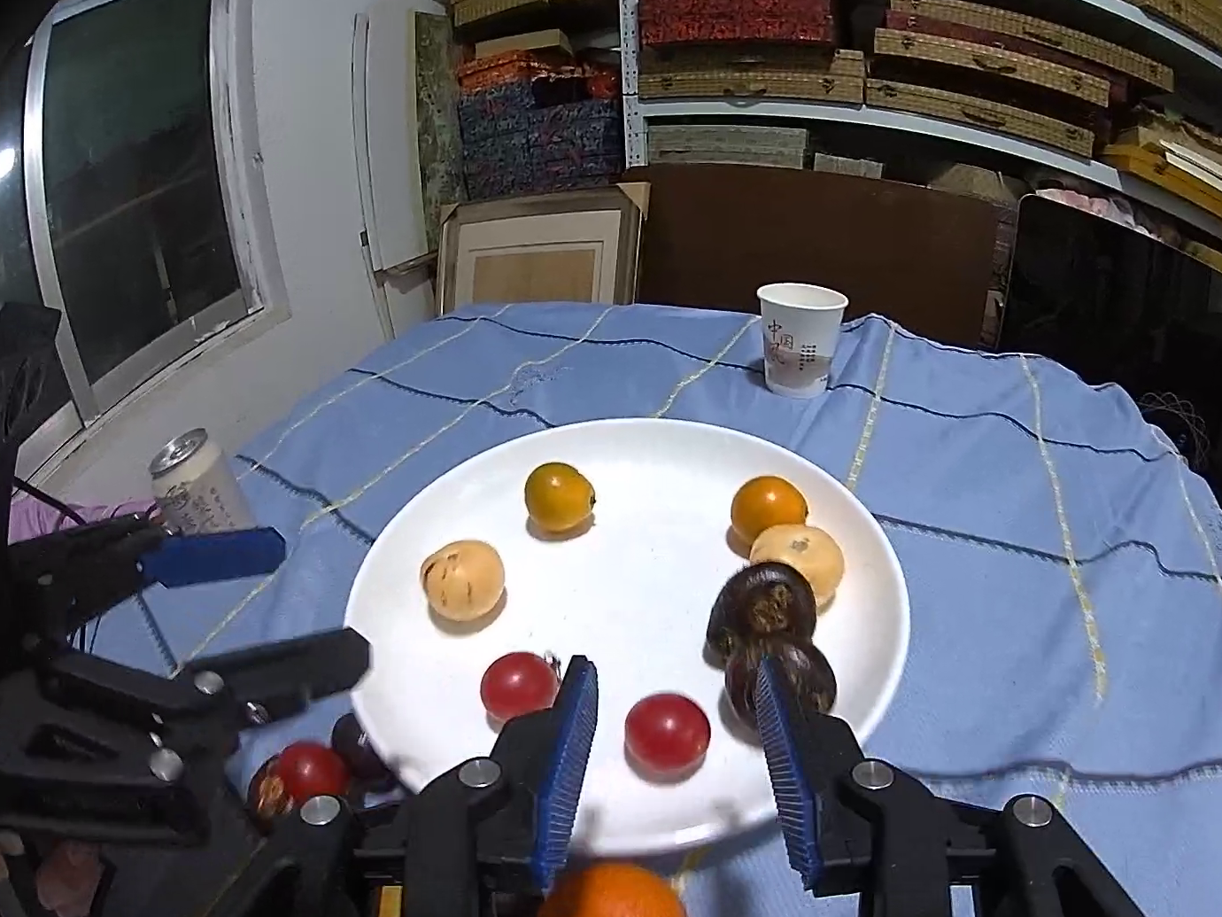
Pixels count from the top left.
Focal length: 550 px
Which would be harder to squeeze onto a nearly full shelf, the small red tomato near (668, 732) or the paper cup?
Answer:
the paper cup
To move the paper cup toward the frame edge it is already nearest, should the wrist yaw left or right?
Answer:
left
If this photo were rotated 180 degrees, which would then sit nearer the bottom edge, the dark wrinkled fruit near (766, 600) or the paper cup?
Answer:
the paper cup
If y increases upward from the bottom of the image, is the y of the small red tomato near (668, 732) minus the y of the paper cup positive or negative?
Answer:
negative
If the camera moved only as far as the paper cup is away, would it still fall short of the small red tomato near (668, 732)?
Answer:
no
